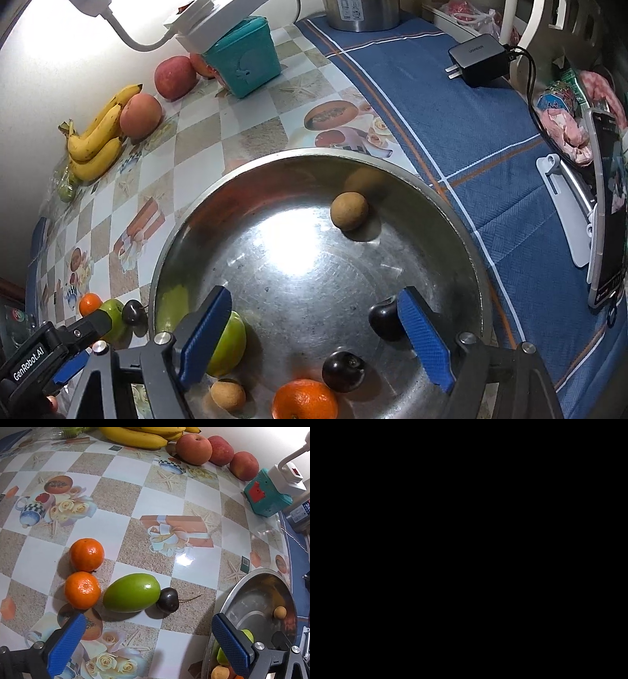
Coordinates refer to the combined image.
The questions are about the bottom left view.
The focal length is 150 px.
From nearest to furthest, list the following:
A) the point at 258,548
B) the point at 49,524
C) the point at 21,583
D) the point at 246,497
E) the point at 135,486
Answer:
the point at 21,583
the point at 49,524
the point at 135,486
the point at 258,548
the point at 246,497

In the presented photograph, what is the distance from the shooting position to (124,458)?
0.232m

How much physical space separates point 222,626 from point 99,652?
0.127 metres

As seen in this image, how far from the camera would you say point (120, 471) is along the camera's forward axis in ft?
0.715

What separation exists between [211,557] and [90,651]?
19.1 centimetres

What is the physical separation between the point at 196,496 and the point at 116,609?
207 mm

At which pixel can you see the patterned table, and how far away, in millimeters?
(120, 476), 214 millimeters

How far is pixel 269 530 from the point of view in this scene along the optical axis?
0.882 ft

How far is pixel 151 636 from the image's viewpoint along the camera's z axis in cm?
14.8

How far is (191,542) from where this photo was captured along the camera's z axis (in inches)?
7.88

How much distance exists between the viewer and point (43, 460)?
0.650ft

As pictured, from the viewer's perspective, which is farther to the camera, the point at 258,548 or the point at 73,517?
the point at 258,548

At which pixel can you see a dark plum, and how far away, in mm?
[167,600], 147 mm

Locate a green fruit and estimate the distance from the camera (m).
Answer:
[131,596], 0.129 m

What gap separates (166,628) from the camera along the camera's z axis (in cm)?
15.6

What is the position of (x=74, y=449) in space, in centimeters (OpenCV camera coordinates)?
(-15.7, -21.5, 22.0)

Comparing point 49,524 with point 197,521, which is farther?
point 197,521

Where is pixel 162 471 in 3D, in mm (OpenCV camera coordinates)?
(15, -143, 237)

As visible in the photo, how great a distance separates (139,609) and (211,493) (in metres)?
0.231

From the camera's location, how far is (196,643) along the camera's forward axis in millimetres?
156
